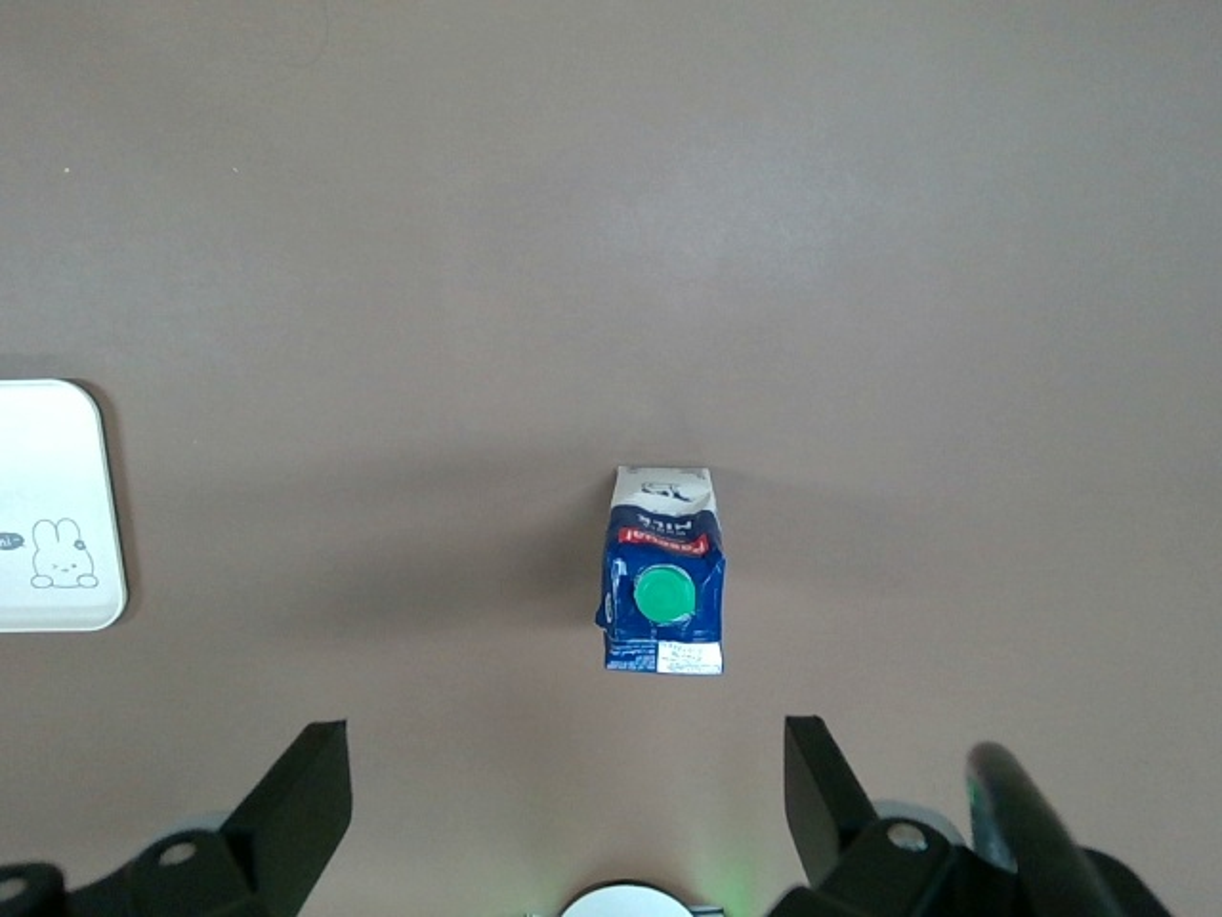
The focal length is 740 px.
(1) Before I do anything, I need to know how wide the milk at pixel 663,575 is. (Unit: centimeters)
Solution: 7 cm.
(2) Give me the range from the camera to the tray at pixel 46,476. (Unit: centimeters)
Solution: 62 cm.
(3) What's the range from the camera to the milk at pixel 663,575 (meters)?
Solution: 0.43 m.
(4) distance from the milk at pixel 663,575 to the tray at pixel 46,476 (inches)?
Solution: 22 in.
